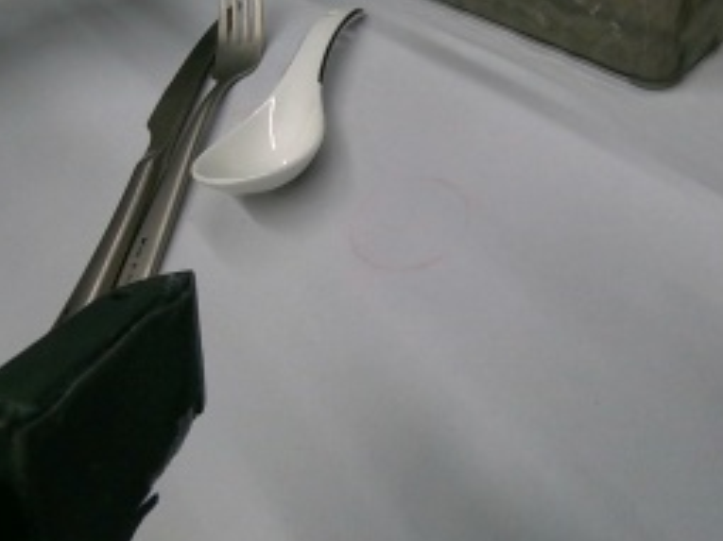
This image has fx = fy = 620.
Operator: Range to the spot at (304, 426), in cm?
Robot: Around 16.5cm.
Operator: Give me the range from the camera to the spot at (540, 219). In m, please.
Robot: I'd estimate 0.183m.
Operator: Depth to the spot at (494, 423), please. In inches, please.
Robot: Roughly 5.9in.
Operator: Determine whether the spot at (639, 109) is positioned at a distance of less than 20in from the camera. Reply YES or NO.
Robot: YES
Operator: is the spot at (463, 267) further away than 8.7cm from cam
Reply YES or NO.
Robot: YES
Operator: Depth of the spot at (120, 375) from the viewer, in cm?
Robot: Roughly 6.8cm.
